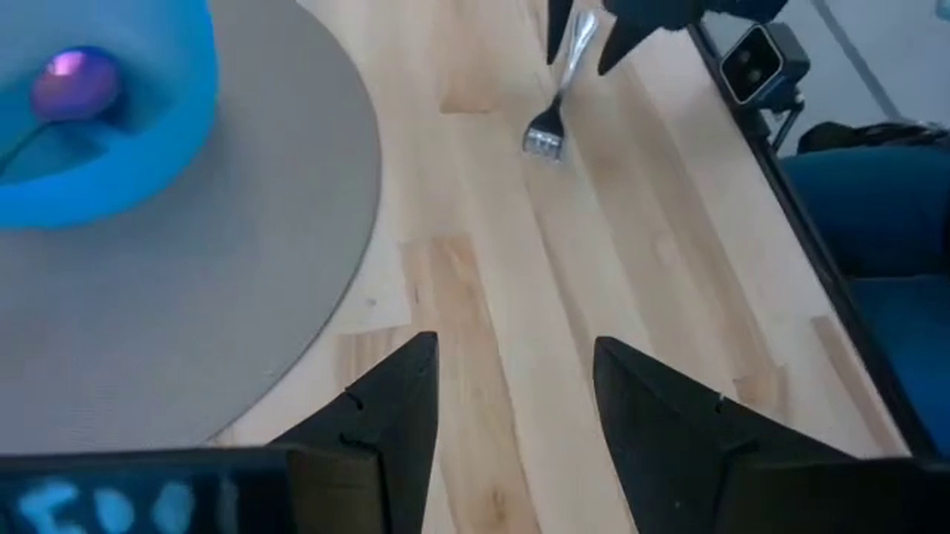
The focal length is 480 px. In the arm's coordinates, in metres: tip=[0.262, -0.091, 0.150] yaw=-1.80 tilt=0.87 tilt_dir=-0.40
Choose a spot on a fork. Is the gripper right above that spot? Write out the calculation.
Fork: at (546, 134)
Spot straight below the gripper: (451, 444)
Offset right in the picture ≈ 0.052 m
Offset up in the picture ≈ 0.178 m
Picture right, in the arm's axes = (cos(yaw), sin(yaw)) = (cos(-1.80), sin(-1.80)) = (-0.227, -0.974)
Picture up, in the arm's axes = (-sin(yaw), cos(yaw)) = (0.974, -0.227)
Move = offset right · picture right + offset up · picture up = 0.052 · (-0.227, -0.974) + 0.178 · (0.974, -0.227) = (0.162, -0.091) m
Goal = tip + move = (0.262, -0.091) + (0.162, -0.091) = (0.424, -0.182) m
Distance to move = √(0.162² + (-0.091)²) = 0.186 m
Lined up (within 0.02 m)? 0.186 ≥ 0.02, so no
